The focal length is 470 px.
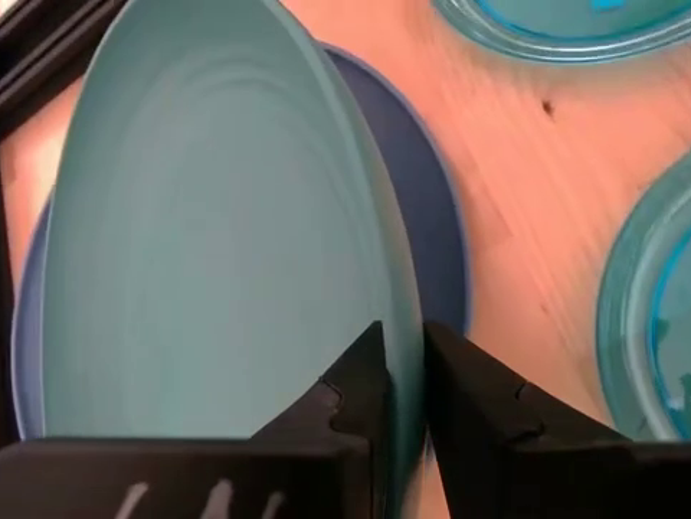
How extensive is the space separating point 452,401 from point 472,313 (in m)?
0.107

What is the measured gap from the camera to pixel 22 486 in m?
0.037

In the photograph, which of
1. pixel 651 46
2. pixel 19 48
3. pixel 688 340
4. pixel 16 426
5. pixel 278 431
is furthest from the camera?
pixel 19 48

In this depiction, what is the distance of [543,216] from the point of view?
7.00 inches

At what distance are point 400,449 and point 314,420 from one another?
28 millimetres

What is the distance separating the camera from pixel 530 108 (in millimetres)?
189

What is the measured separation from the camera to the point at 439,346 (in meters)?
0.088

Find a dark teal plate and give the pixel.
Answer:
(223,247)

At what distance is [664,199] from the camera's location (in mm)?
152

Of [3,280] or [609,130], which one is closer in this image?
[609,130]

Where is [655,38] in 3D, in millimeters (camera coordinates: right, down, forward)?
(117, -84, 169)

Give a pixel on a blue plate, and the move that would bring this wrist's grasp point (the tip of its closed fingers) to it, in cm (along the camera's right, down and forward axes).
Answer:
(426, 202), offset (1.7, -4.3, 8.1)

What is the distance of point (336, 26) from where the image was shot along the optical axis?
241mm

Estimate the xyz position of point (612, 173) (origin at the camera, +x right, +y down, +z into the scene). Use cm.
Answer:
(10.0, -3.2, 16.9)

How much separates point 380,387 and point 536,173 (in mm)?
143

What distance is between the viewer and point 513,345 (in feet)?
0.569

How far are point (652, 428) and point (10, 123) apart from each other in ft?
1.389

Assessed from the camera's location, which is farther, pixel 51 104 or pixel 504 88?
pixel 51 104

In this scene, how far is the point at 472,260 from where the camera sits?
0.612 ft
